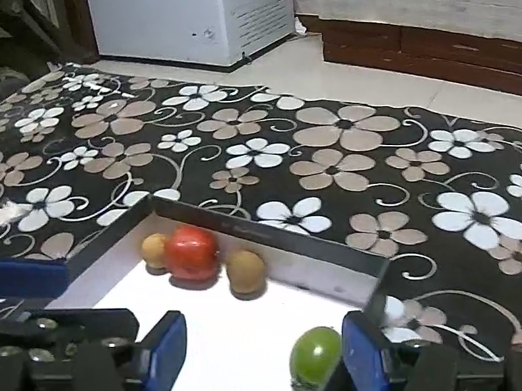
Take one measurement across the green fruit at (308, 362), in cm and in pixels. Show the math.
Real span: about 3.4 cm
Opposite edges: (293, 384), (334, 329)
Span in the image = sqrt((334 - 293)^2 + (384 - 329)^2) = 69 px
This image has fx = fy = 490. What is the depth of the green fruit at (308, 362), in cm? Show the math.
Depth = focal length * real span / span in the image = 490 * 3.4 / 69 = 24.1 cm
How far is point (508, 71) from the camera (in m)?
1.490
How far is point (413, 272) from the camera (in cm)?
30.2
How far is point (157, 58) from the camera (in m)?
2.043
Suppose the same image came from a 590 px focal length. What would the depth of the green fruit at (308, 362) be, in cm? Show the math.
Depth = focal length * real span / span in the image = 590 * 3.4 / 69 = 29.1 cm
